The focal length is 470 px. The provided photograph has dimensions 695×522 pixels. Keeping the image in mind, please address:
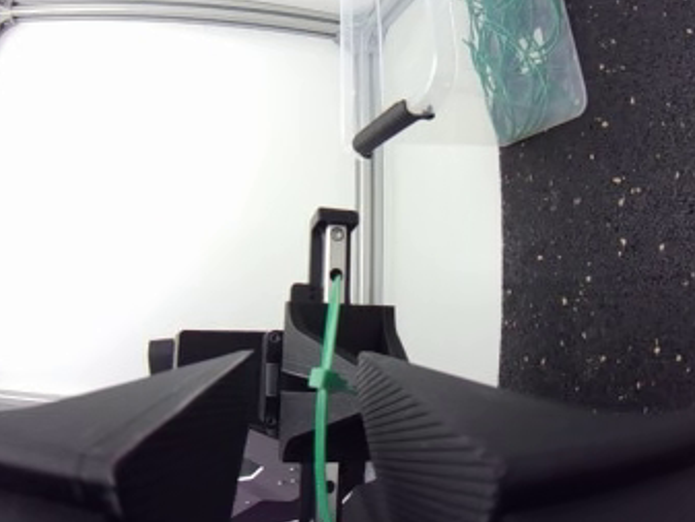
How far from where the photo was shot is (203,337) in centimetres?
21.6

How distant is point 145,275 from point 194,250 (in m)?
0.095

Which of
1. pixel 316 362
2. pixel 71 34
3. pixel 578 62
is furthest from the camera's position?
pixel 71 34

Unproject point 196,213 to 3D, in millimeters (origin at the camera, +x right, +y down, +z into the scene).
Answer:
(-253, -79, 761)

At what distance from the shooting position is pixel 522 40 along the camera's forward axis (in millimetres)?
341

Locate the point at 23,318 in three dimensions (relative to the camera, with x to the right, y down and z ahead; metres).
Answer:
(-0.542, 0.105, 0.652)

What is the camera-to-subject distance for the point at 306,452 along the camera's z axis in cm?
18.4

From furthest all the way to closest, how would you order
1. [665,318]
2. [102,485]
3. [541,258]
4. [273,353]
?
[541,258] → [665,318] → [273,353] → [102,485]

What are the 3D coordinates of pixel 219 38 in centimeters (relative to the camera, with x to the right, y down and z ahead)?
(-23.3, -41.3, 77.7)

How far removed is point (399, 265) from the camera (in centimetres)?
76.6

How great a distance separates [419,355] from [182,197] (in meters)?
0.464

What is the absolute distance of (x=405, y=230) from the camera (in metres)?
0.749

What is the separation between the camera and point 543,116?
39.6cm

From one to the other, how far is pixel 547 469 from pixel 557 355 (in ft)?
1.336

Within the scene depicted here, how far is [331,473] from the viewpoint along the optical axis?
20.0 cm

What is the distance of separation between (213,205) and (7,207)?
1.224ft

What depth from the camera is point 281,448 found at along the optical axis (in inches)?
7.18

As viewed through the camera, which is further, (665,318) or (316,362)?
(665,318)

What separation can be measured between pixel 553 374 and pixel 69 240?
28.67 inches

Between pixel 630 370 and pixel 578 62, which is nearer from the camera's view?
pixel 630 370

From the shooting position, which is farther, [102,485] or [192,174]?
[192,174]

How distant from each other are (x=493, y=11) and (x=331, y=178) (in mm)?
537

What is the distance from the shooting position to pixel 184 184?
0.754 m
